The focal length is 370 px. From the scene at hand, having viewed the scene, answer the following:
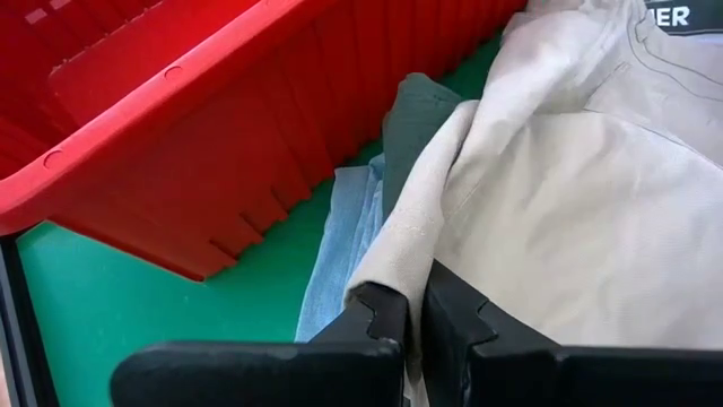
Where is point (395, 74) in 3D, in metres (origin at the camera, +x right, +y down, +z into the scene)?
(0.027, -0.113, 0.308)

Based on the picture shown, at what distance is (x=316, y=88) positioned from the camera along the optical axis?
247 millimetres

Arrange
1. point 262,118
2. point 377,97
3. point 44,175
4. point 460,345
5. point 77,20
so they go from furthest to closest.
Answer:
point 77,20 → point 377,97 → point 262,118 → point 44,175 → point 460,345

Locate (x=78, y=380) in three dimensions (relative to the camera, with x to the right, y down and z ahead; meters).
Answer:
(-0.252, 0.152, 0.319)

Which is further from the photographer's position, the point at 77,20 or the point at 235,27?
the point at 77,20

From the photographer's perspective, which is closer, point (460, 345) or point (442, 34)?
point (460, 345)

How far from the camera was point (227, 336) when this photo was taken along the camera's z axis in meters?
0.32

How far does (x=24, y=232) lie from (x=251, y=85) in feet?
1.26

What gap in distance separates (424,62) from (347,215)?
15.4 cm

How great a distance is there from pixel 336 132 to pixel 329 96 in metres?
0.04

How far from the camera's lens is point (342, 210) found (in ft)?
1.05

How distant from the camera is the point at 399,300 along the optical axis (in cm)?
7.6

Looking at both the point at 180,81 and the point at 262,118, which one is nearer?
the point at 180,81

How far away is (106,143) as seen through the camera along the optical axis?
15.8 cm

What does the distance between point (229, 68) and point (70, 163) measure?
0.08 meters

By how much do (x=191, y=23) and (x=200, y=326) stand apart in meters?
0.37

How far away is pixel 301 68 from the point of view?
0.22 metres

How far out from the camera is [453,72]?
39.9cm

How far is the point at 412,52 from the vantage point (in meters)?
0.30

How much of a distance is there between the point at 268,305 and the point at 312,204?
0.344 ft

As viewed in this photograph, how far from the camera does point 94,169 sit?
16.2cm

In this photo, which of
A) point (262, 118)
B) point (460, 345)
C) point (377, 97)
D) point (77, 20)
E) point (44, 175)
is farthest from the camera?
point (77, 20)

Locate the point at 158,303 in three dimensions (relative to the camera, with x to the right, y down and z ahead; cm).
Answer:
(-19.3, 9.0, 34.1)
